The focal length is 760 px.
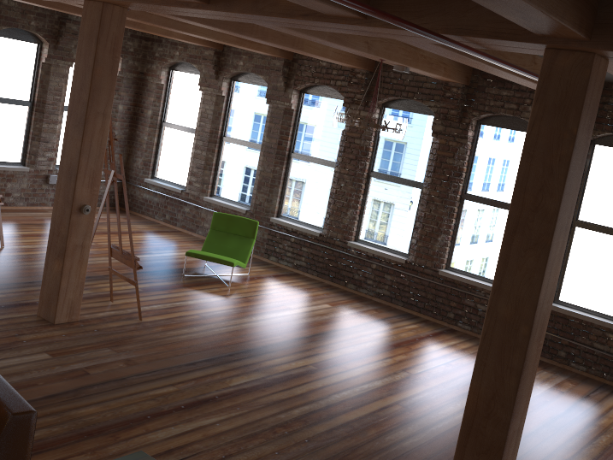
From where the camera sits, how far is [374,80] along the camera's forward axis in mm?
10572

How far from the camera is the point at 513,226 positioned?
4570 millimetres

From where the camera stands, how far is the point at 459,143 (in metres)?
9.92

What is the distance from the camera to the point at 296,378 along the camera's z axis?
23.4 feet

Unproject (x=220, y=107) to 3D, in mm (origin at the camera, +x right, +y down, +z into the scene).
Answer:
(-1431, -2033, 12426)

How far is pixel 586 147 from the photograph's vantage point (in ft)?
14.9

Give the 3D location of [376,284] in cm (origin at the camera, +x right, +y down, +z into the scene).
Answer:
(98, 76, 1069)

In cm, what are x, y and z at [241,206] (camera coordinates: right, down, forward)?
(-106, -38, 1230)

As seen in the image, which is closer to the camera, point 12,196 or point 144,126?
point 12,196

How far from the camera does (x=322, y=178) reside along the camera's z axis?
11.4 meters

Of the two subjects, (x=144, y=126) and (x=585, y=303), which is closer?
(x=585, y=303)

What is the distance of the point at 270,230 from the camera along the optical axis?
1178 centimetres

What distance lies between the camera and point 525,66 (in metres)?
7.29

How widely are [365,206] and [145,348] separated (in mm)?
4734

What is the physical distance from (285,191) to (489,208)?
3321 mm

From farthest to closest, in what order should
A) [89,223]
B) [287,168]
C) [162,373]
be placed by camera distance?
[287,168] > [89,223] > [162,373]

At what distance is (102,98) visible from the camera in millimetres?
7009

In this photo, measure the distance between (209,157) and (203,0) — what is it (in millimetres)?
6902

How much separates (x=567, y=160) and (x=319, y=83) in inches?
280

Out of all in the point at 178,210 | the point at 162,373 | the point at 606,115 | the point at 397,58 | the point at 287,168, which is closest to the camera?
the point at 162,373

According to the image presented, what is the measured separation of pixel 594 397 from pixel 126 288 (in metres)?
5.35

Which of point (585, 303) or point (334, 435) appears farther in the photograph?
point (585, 303)

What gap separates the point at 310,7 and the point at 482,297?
5.84 metres
